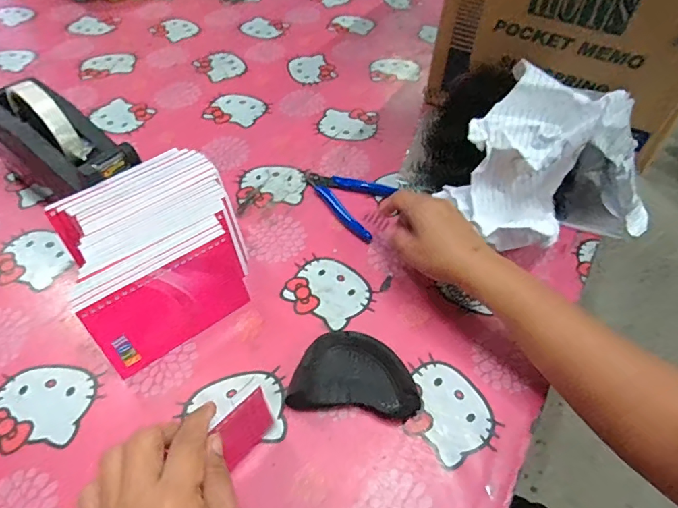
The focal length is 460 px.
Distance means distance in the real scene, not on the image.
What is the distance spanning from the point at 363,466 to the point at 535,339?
169 mm

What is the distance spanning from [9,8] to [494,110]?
2.862 feet

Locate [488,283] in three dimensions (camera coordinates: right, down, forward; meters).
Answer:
(0.123, 0.024, 0.374)

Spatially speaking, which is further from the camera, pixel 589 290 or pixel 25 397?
pixel 589 290

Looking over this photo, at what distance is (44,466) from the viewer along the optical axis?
0.340m

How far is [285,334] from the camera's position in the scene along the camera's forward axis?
0.420 m

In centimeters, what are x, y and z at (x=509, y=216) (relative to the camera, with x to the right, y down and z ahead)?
(16.7, -3.7, 44.9)

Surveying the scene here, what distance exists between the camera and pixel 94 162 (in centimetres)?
42.5

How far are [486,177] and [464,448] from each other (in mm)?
246

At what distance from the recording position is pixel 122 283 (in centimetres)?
35.8

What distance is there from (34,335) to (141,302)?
0.127 meters

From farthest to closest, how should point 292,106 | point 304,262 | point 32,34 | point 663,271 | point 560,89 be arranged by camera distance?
point 663,271 → point 32,34 → point 292,106 → point 304,262 → point 560,89

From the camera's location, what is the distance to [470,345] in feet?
1.386

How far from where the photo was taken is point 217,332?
41.7 centimetres

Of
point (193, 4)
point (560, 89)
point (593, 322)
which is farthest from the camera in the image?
point (193, 4)

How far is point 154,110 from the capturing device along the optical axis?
2.092ft

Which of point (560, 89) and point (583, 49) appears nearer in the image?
point (560, 89)

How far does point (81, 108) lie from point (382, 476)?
61.3 cm

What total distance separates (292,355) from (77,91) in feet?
1.733

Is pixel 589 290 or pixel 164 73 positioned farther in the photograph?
pixel 589 290

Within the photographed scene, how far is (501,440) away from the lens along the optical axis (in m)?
0.367

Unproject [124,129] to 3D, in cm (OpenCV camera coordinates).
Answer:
(-28.5, -16.4, 60.6)

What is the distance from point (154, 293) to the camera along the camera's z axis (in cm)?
37.5
